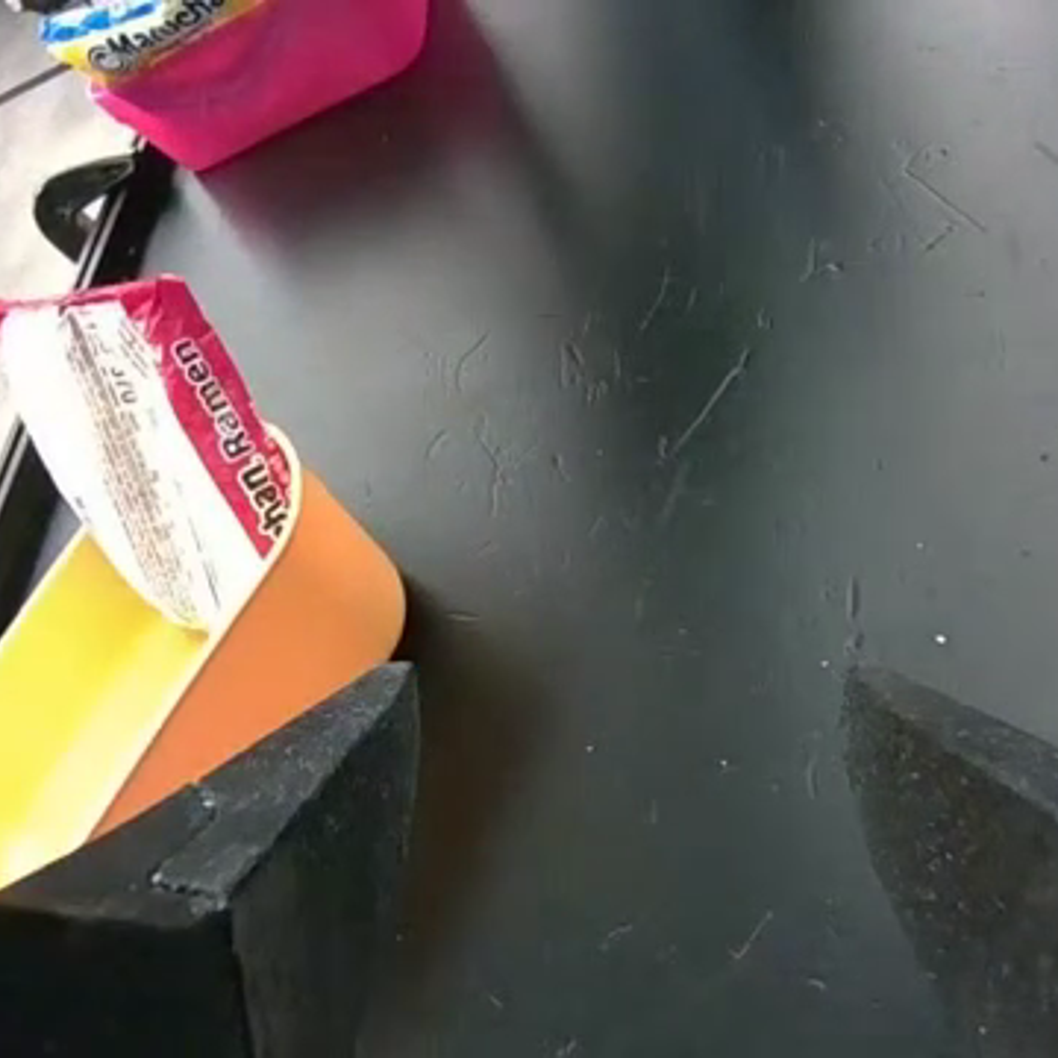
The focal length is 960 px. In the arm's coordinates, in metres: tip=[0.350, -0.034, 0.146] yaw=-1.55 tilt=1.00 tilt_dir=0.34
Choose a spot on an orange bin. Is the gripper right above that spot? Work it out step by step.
Orange bin: at (39, 733)
Going straight down, the gripper lands at: (868, 932)
Offset right in the image ≈ -0.293 m
Offset up in the image ≈ 0.092 m
Image right, in the arm's axes = (cos(yaw), sin(yaw)) = (cos(-1.55), sin(-1.55)) = (0.021, -1.000)
Image up, in the arm's axes = (-sin(yaw), cos(yaw)) = (1.000, 0.021)
Move = offset right × image right + offset up × image up = -0.293 × (0.021, -1.000) + 0.092 × (1.000, 0.021) = (0.086, 0.295) m
Target = tip + move = (0.350, -0.034) + (0.086, 0.295) = (0.436, 0.261) m
Length of the move = √(0.086² + 0.295²) = 0.307 m
Lined up (within 0.02 m)? 0.307 ≥ 0.02, so no
